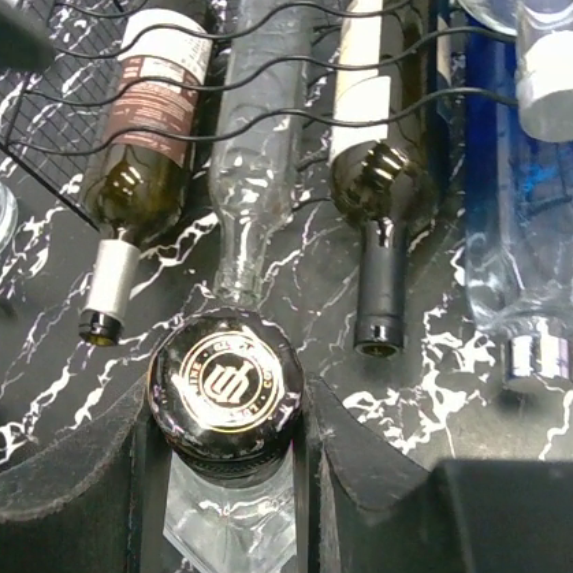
Question: Suppose a depth-based mist overlay is applied to the picture. Which of the black cap near (226, 378) or the blue bottle near (539, 223) would be hidden less by the mist?
1) the black cap
2) the blue bottle
Answer: 1

Question: Would cropping away the right half of this picture keep the part of the wine rack near (44, 115) in view?
1) no
2) yes
Answer: 2

Question: Which way, right or left in the camera view, would the blue bottle near (539, 223) need to slide to close the horizontal gap with the black cap near (226, 378)?
1) right
2) left
Answer: 2

Question: If a printer prints this photo starting from its top edge, which of the blue bottle near (539, 223) or the black cap near (226, 378) gets printed first?
1) the black cap
2) the blue bottle
Answer: 2

Question: Sweeping upward from the bottom border of the picture, would the blue bottle near (539, 223) be reached before the black cap near (226, 378)?
1) no
2) yes
Answer: 1

